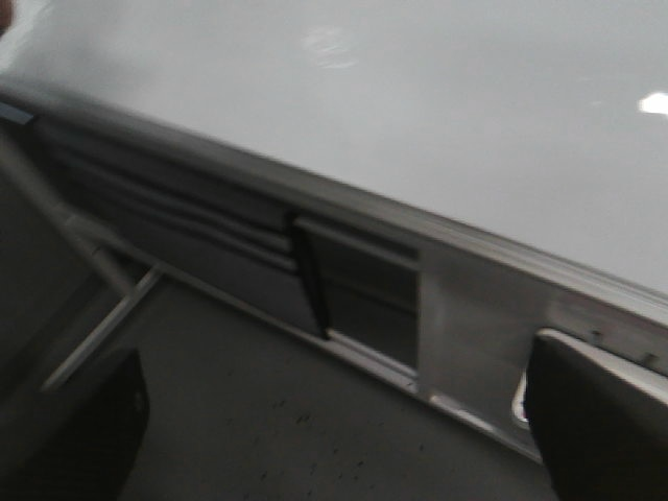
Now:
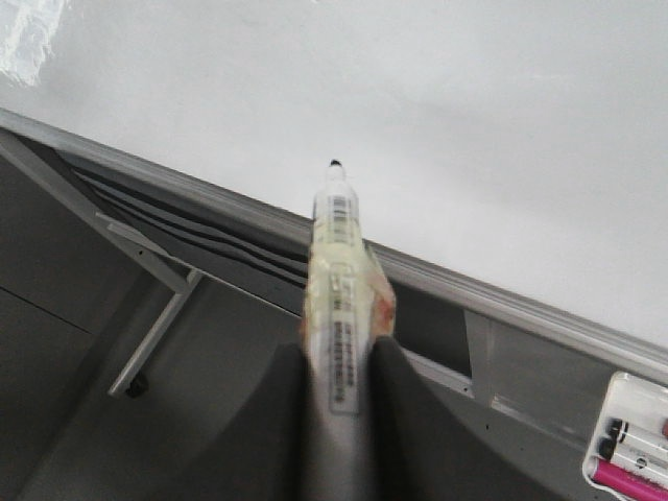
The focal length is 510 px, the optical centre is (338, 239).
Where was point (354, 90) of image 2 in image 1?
[354, 57]
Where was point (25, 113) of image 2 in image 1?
[35, 71]
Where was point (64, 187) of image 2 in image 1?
[31, 172]
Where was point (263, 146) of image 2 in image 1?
[267, 105]
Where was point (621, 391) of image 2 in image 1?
hidden
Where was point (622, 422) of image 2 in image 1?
hidden
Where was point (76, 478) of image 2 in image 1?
out of view
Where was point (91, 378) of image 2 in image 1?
[20, 382]
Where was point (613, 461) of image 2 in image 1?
hidden
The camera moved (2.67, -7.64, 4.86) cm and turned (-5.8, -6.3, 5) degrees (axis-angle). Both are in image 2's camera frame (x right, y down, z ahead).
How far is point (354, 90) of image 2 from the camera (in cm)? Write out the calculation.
Same point in image 1: (354, 57)
Lens distortion: small
Without the rotation = (354, 57) rotated by (5.8, 6.3, -5) degrees = (393, -9)
Shift in y = -9 − 90 = -99 px
Pixels from centre = -9 − 239 = -248 px
Depth = (focal length × move down − pixels from centre × move ahead) / shift = (510 × (-7.64) − (-248) × 4.86) / (-99) = (-3896.4 − (-1205.28)) / (-99) = -2691.12 / (-99) = 27.2 cm
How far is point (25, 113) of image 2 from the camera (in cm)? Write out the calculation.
Same point in image 1: (35, 71)
Lens distortion: small
Without the rotation = (35, 71) rotated by (5.8, 6.3, -5) degrees = (82, 48)
Shift in y = 48 − 113 = -65 px
Pixels from centre = 48 − 239 = -191 px
Depth = (focal length × move down − pixels from centre × move ahead) / shift = (510 × (-7.64) − (-191) × 4.86) / (-65) = (-3896.4 − (-928.26)) / (-65) = -2968.14 / (-65) = 45.7 cm
